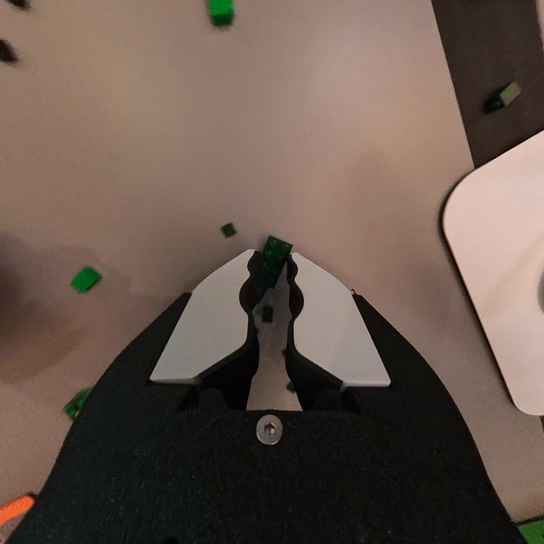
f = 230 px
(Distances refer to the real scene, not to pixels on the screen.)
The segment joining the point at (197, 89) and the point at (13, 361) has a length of 0.254 m.
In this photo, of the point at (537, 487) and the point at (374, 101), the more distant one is the point at (537, 487).
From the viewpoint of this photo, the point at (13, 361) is 0.189 m away.
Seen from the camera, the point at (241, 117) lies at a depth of 0.135 m.
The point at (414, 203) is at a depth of 0.150 m.
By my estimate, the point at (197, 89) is 0.131 m from the camera.
